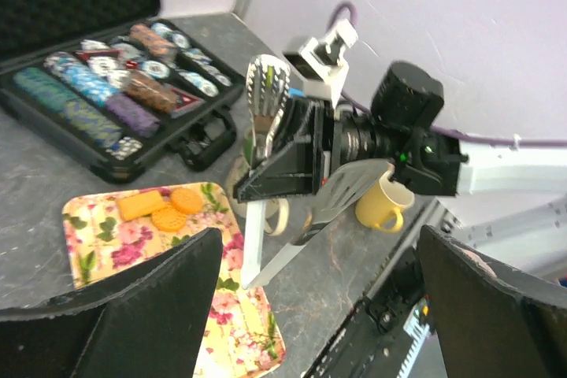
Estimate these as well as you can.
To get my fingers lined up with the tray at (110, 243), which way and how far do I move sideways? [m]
left: 0.27
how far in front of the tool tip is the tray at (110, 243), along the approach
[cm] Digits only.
15
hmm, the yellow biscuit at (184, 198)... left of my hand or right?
left
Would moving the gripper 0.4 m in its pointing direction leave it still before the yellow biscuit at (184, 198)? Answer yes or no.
No
